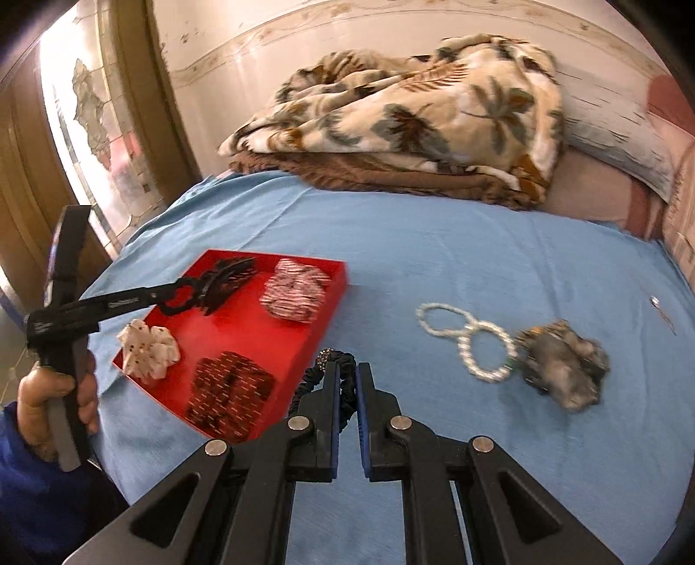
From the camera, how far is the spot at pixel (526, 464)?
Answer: Somewhere near 15.1 centimetres.
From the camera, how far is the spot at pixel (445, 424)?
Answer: Somewhere near 19.7 centimetres.
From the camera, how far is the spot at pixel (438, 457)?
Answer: Somewhere near 6.1 centimetres.
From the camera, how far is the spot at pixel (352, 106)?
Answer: Somewhere near 46.9 centimetres.
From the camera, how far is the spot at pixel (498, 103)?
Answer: Somewhere near 32.0 centimetres.
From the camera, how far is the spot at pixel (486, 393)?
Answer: Somewhere near 20.9 centimetres.
